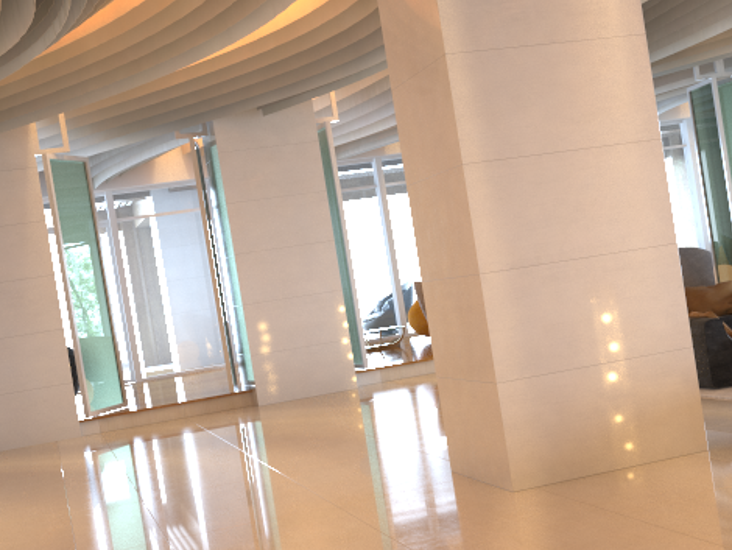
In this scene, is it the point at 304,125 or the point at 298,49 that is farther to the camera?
the point at 304,125

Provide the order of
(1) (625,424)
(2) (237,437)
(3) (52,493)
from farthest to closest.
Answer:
(2) (237,437) > (3) (52,493) > (1) (625,424)

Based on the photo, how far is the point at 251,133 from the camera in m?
17.2

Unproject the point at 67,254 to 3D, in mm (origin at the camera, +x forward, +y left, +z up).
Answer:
(17134, 3554, 238)

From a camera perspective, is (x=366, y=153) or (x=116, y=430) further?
(x=366, y=153)

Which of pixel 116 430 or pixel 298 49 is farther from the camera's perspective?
pixel 116 430

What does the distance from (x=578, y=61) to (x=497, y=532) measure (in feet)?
9.37

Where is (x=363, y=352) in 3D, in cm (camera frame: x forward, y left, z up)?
(1772, 2, -100)

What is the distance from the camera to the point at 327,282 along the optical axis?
1735 centimetres

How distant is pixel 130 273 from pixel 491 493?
17284mm

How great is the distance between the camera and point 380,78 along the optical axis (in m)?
17.8

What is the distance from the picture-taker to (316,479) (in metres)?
9.70

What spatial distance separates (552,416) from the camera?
783 centimetres

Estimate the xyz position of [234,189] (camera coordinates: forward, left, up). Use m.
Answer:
(17.15, 1.58, 1.04)

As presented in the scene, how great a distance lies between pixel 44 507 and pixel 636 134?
17.9ft

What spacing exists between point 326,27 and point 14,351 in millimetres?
5777

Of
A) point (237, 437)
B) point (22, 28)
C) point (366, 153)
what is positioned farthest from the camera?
point (366, 153)

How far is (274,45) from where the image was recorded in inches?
568

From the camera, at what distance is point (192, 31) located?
40.9ft

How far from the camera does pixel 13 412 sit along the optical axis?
16.8 meters

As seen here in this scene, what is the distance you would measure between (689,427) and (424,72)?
2627mm

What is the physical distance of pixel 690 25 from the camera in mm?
15920

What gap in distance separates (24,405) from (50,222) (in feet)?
25.9
